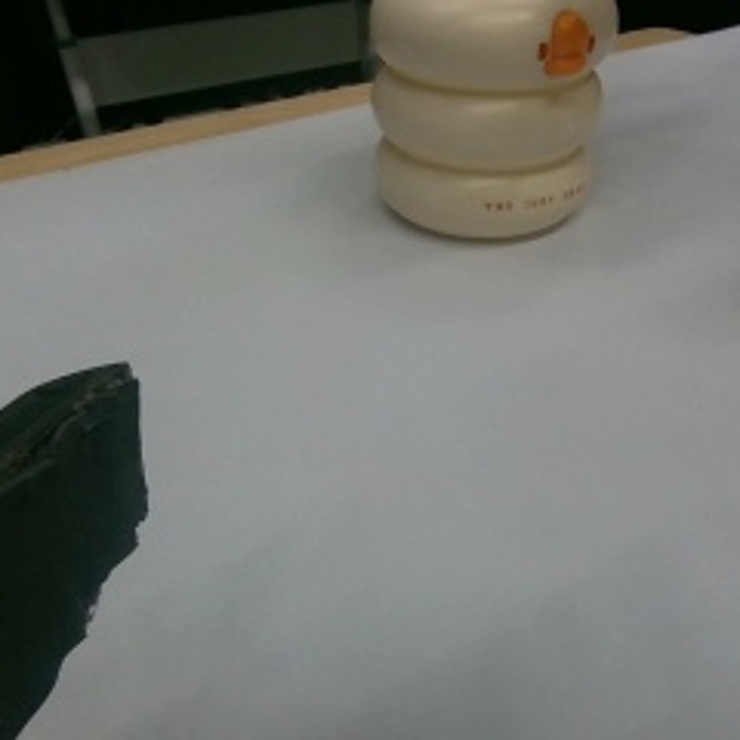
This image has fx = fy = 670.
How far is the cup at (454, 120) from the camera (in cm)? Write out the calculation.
Real span ≈ 9.3 cm
Opposite edges: (377, 120), (596, 120)
Span in the image = 596 − 377 = 219 px
Depth = focal length × real span / span in the image = 670 × 9.3 / 219 = 28.5 cm
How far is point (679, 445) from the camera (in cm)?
20.7
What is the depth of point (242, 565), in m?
0.175
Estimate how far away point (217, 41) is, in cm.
161.4
